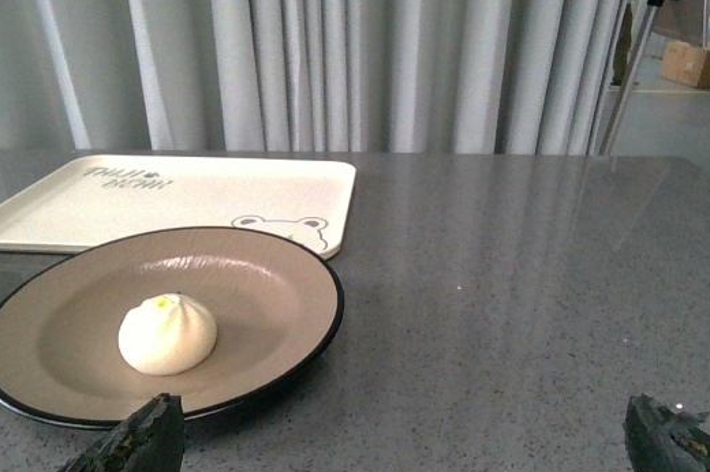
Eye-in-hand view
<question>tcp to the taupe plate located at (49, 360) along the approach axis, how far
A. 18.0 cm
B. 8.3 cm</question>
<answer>A. 18.0 cm</answer>
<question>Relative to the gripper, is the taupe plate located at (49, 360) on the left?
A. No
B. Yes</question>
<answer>B. Yes</answer>
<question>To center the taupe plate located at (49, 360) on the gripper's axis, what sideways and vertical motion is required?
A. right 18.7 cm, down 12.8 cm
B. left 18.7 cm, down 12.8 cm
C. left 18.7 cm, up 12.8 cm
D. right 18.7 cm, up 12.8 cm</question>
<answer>B. left 18.7 cm, down 12.8 cm</answer>
